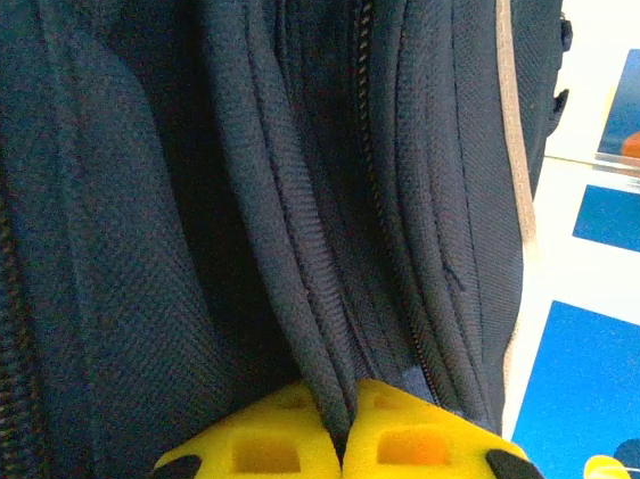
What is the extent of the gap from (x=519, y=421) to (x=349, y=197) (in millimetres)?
725

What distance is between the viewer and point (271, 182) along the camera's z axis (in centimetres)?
6.9

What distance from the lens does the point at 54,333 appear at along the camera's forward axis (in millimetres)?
63

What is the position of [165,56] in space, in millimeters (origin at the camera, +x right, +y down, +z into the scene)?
(-24, -28, 69)

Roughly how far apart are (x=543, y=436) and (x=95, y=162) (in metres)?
0.768

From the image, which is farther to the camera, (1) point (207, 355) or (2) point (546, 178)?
(2) point (546, 178)

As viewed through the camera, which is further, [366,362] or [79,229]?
[366,362]

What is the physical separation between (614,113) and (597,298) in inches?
11.13

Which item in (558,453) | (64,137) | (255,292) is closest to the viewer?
(64,137)

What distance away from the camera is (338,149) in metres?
0.084

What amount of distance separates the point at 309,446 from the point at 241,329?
2.5cm

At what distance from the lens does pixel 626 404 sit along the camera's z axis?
63.0 centimetres

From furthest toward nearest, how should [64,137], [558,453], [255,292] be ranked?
[558,453]
[255,292]
[64,137]

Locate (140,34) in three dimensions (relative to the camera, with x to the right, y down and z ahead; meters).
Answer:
(-0.026, -0.030, 0.067)

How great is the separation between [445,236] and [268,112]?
4.5 cm

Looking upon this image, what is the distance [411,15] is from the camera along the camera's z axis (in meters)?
0.074

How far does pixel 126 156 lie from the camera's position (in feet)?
0.210

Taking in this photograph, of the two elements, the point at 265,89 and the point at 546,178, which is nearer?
the point at 265,89

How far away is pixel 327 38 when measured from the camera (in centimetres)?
7.8

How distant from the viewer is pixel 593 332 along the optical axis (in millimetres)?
673

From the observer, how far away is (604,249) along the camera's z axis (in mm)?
700

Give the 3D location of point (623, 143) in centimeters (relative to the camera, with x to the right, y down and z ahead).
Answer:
(46.5, -14.6, 66.2)

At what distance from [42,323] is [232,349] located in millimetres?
31
